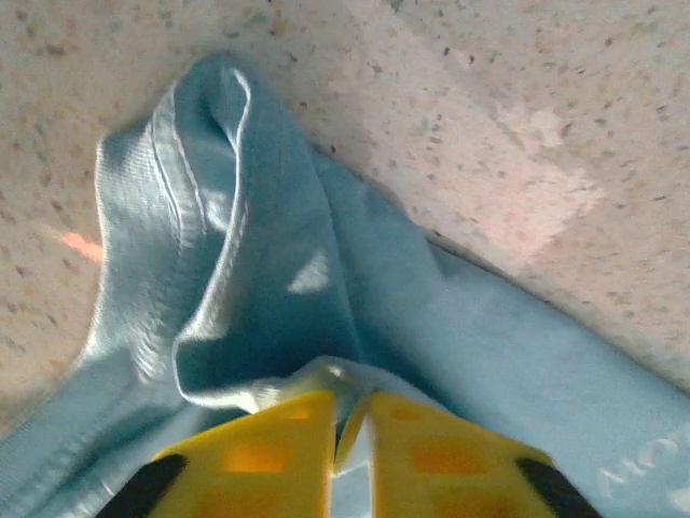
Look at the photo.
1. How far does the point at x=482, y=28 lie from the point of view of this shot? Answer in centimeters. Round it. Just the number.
10
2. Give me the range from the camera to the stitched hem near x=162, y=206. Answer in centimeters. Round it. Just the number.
11
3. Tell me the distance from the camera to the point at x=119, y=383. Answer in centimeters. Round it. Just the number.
13
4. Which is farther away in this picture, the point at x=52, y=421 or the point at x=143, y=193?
point at x=52, y=421
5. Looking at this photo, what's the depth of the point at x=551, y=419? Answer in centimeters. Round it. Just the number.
17
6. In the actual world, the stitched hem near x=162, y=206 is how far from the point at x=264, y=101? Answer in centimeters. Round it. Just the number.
4
